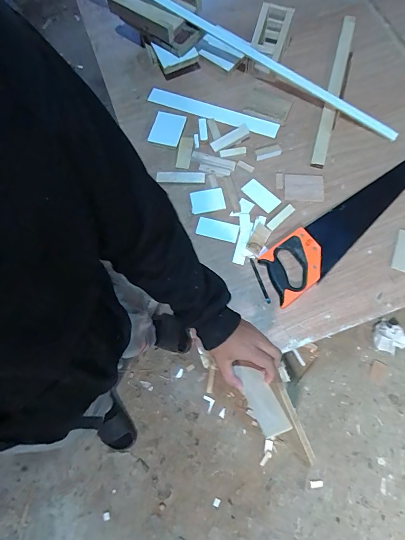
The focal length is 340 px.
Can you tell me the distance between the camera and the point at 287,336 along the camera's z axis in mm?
691

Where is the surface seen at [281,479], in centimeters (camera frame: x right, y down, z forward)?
(29.1, 77.2, 126.5)

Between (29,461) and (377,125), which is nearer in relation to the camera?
(377,125)

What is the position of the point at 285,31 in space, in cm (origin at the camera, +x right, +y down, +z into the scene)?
(21.9, -63.3, 91.4)

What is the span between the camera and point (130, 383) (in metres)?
1.39

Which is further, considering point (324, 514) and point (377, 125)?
point (324, 514)

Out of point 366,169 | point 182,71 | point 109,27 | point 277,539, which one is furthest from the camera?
point 277,539

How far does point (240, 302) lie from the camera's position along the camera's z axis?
2.365 feet

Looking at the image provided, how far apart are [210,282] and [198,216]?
10.82 inches

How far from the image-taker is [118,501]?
124.7 centimetres

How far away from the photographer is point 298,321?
2.294ft

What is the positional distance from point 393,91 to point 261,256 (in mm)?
603

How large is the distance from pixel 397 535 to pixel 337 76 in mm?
1510

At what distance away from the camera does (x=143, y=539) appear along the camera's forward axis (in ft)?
3.98

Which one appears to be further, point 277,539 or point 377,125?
point 277,539

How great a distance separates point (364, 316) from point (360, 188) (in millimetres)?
306

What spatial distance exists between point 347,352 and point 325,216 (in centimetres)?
85.5

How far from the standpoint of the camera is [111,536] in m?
1.21

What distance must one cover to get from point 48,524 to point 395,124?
1.67 m

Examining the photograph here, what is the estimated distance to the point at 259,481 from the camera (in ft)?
4.18

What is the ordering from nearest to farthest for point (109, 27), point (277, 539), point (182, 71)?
point (182, 71), point (109, 27), point (277, 539)

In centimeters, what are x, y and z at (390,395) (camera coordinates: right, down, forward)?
(73.5, 49.0, 134.9)

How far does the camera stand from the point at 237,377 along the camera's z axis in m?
0.57
